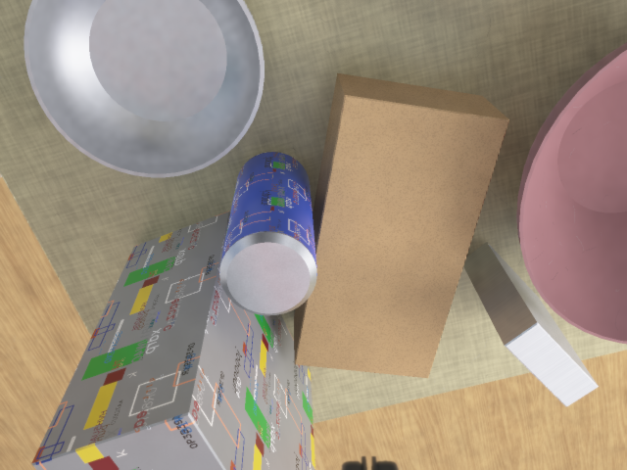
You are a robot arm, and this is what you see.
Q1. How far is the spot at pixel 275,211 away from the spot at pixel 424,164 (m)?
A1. 0.10

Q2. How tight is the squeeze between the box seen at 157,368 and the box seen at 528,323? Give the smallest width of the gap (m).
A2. 0.15

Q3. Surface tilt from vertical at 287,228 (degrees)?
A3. 0

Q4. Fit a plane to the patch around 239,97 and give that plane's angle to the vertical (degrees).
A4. 42

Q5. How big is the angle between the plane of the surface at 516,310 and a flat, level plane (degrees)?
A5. 90

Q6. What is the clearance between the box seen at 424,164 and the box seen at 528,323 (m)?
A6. 0.02

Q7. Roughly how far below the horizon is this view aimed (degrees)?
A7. 63

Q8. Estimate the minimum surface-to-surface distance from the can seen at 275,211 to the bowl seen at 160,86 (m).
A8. 0.02

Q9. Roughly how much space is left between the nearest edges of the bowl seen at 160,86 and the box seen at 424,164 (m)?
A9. 0.05

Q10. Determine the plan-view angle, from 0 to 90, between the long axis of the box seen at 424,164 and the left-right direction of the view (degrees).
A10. 81

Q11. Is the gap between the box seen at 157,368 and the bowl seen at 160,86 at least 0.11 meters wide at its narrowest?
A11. no

